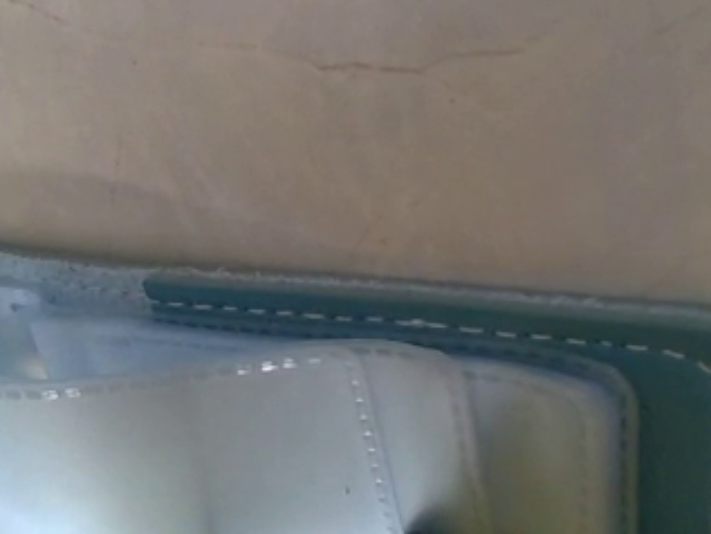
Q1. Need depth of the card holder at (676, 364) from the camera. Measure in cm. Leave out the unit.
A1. 7.1

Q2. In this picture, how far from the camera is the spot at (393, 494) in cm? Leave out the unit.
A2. 8.5

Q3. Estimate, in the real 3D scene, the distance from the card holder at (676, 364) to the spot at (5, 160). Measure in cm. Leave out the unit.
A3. 7.0

